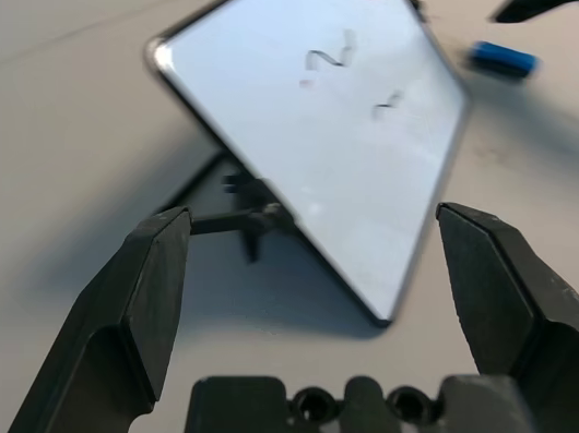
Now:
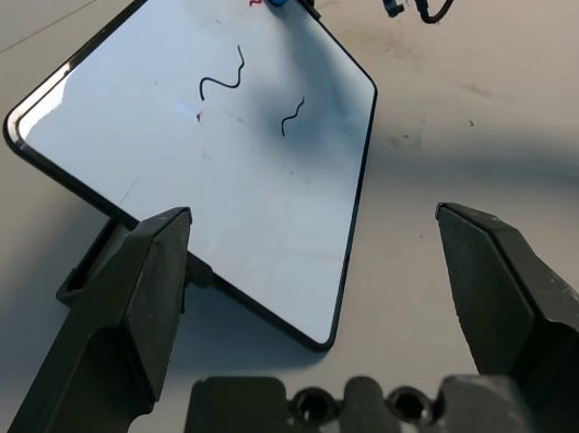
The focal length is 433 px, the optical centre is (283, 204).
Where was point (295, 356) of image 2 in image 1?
[358, 327]
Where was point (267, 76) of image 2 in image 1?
[368, 63]
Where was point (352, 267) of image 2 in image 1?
[421, 258]
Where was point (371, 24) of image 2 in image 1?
[474, 44]
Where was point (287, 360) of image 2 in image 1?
[351, 330]
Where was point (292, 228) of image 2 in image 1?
[371, 205]
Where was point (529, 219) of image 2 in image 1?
out of view
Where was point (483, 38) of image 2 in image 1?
out of view
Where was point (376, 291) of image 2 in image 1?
[442, 285]
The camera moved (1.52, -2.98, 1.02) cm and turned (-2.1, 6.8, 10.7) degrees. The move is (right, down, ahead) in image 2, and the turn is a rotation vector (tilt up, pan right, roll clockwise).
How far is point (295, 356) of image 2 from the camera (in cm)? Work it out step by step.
Match in image 1: (358, 327)
Lens distortion: small
Without the rotation = (358, 327) rotated by (2.1, -6.8, -10.7) degrees = (325, 297)
Parallax in y = 297 - 356 = -59 px
Pixels from centre = 297 - 204 = 93 px
Depth = (focal length * move down - pixels from centre * move ahead) / parallax = (433 * (-2.98) - 93 * 1.02) / (-59) = (-1290.34 - 94.86) / (-59) = -1385.2 / (-59) = 23.5 cm
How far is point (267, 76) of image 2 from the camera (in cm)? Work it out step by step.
Match in image 1: (368, 63)
Lens distortion: small
Without the rotation = (368, 63) rotated by (2.1, -6.8, -10.7) degrees = (288, 39)
Parallax in y = 39 - 76 = -37 px
Pixels from centre = 39 - 204 = -165 px
Depth = (focal length * move down - pixels from centre * move ahead) / parallax = (433 * (-2.98) - (-165) * 1.02) / (-37) = (-1290.34 - (-168.3)) / (-37) = -1122.04 / (-37) = 30.3 cm
